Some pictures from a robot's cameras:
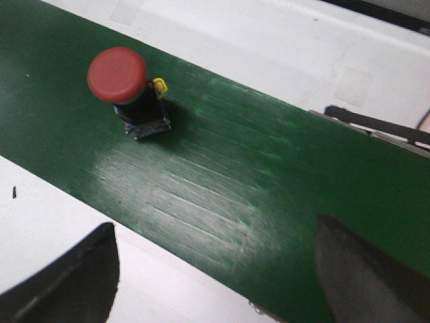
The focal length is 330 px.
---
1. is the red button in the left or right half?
left
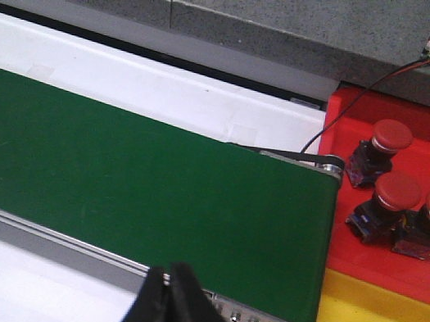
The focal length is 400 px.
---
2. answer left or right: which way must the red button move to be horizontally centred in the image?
left
